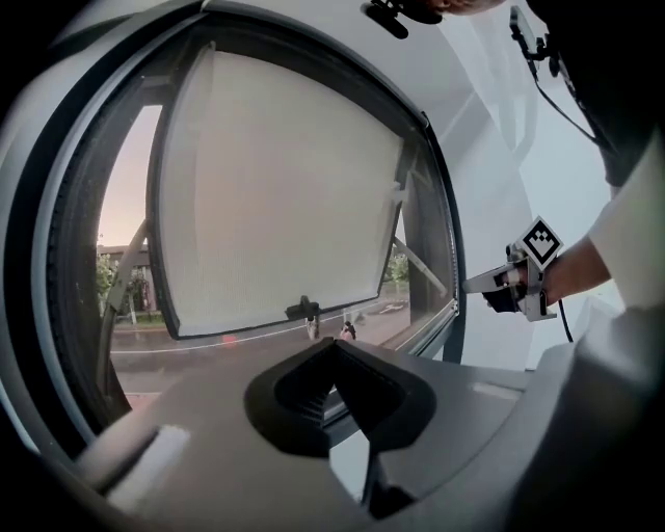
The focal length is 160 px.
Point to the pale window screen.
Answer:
(280,186)

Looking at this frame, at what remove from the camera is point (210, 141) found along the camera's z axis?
249 mm

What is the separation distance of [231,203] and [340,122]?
0.420 m

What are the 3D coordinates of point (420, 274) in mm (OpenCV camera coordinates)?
(376, 49, 624)

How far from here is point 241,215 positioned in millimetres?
351

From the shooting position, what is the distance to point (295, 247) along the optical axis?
467mm

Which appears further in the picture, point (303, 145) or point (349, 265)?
point (349, 265)

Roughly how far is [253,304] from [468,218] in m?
0.800

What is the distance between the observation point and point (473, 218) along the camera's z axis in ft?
1.487

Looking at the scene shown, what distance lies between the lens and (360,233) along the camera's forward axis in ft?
1.946

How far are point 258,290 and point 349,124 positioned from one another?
2.026ft

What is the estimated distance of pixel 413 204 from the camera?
615 millimetres

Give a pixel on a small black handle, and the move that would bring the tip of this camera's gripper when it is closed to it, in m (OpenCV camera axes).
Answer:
(303, 308), offset (-0.108, 0.100, 0.415)

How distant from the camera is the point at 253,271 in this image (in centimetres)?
41.1

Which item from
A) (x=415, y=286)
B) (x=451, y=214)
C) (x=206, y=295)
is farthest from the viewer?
(x=415, y=286)

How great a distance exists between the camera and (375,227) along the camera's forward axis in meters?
0.633

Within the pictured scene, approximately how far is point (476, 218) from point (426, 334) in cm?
46.0

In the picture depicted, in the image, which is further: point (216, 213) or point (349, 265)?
point (349, 265)

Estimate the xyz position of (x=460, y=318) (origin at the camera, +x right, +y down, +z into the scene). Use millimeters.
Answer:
(480, 207, 477)
